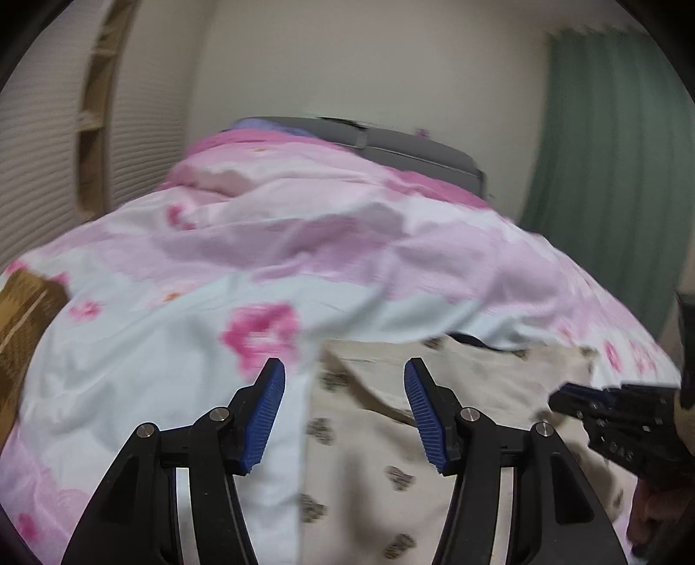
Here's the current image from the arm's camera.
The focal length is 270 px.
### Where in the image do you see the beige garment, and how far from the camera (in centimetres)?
382,435, 18.0 centimetres

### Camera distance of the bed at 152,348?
17.4 centimetres

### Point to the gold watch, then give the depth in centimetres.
I don't see a gold watch.

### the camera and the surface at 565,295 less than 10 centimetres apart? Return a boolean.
False

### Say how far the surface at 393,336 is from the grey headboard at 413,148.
175.0 centimetres

